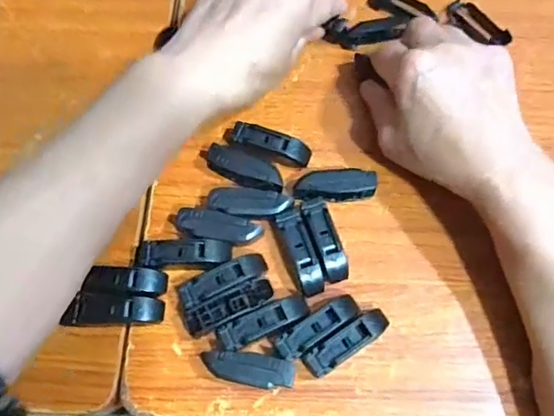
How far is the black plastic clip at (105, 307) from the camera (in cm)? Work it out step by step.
Endpoints: (66, 310), (164, 310)
Physical span ≈ 6.0 cm
Span in pixels = 164 - 66 = 98 px
Focal length ≈ 510 px
Depth = focal length · physical span / span in pixels = 510 · 6.0 / 98 = 31.2 cm
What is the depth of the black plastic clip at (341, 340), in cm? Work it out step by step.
Endpoints: (308, 369), (384, 315)
Physical span ≈ 5.6 cm
Span in pixels = √((384 - 308)² + (369 - 315)²) = 93 px
Depth = focal length · physical span / span in pixels = 510 · 5.6 / 93 = 30.7 cm
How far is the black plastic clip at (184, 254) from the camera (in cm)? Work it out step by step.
Endpoints: (136, 255), (232, 251)
Physical span ≈ 6.1 cm
Span in pixels = √((232 - 136)² + (255 - 251)²) = 96 px
Depth = focal length · physical span / span in pixels = 510 · 6.1 / 96 = 32.4 cm
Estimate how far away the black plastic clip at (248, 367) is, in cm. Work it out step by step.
Endpoints: (201, 357), (294, 378)
Physical span ≈ 5.6 cm
Span in pixels = √((294 - 201)² + (378 - 357)²) = 95 px
Depth = focal length · physical span / span in pixels = 510 · 5.6 / 95 = 30.1 cm
